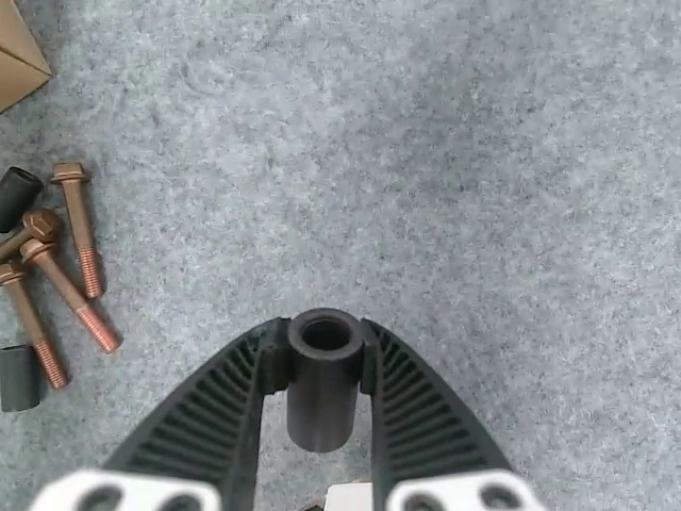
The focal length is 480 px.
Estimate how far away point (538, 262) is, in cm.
26.0
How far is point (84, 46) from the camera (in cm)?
27.6
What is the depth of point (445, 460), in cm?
8.4
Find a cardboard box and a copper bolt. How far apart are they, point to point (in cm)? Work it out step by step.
Cardboard box: at (25, 69), depth ≈ 25.4 cm
Copper bolt: at (36, 252), depth ≈ 26.0 cm
Offset across the image ≈ 9.7 cm
Depth offset = 26.0 − 25.4 = 0.6 cm
Distance = √(offset across the image² + depth offset²) = √(9.7² + 0.6²) = 9.7 cm
